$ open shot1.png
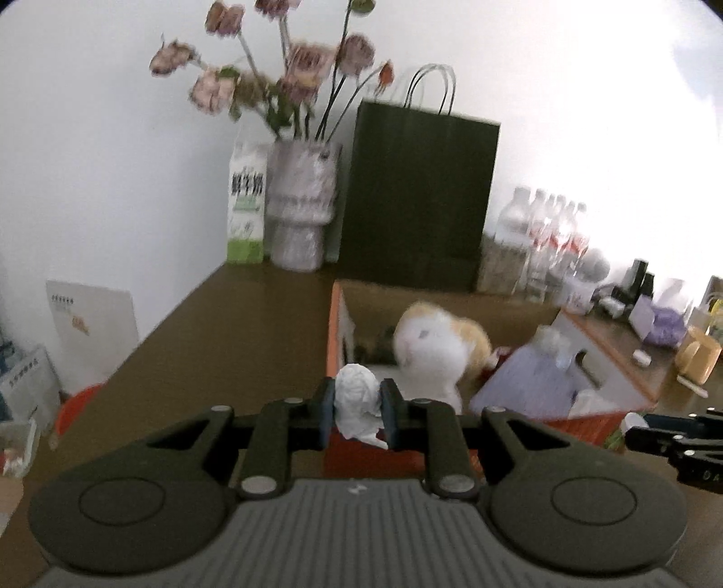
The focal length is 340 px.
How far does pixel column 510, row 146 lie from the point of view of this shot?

Roughly 618 mm.

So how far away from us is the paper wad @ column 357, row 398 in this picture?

Roughly 132 mm.

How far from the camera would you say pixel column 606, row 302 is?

Roughly 636 mm.

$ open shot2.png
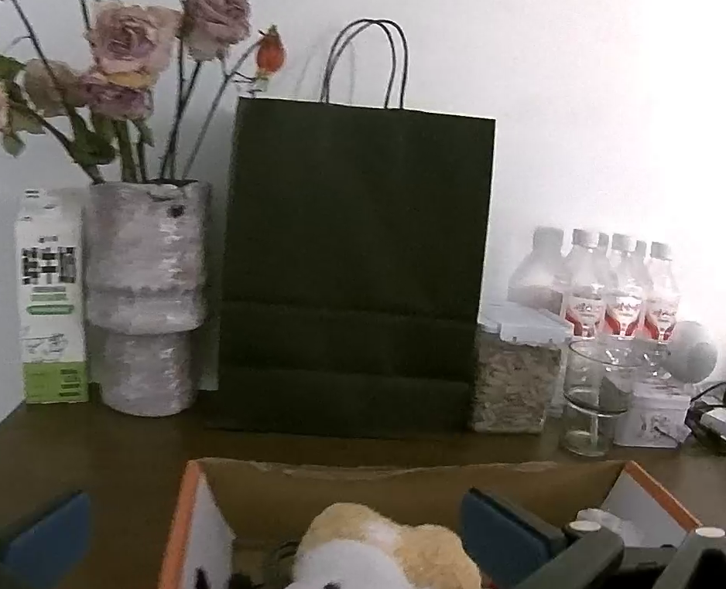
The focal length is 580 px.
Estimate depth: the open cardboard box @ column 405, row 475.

Roughly 379 mm.

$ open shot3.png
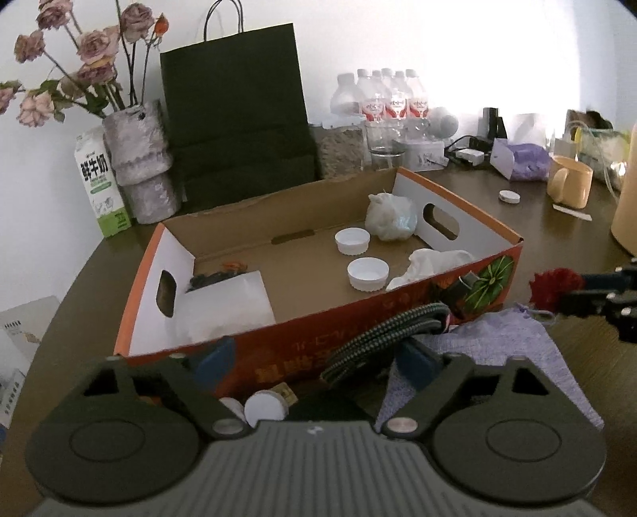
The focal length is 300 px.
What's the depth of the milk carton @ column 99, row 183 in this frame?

Roughly 474 mm.

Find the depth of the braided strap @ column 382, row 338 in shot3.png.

Roughly 144 mm.

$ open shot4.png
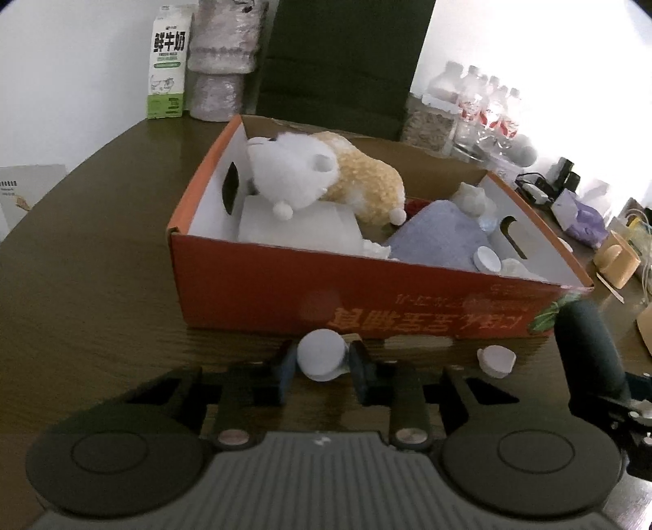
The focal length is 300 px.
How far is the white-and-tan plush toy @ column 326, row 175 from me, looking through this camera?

Roughly 191 mm.

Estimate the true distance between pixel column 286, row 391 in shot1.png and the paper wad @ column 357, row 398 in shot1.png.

Roughly 214 mm.

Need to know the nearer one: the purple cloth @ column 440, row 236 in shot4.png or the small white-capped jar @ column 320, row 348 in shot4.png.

The small white-capped jar.

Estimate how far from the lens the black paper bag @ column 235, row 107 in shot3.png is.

Roughly 465 mm.

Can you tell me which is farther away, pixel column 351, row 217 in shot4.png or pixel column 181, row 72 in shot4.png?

Pixel column 181, row 72 in shot4.png.

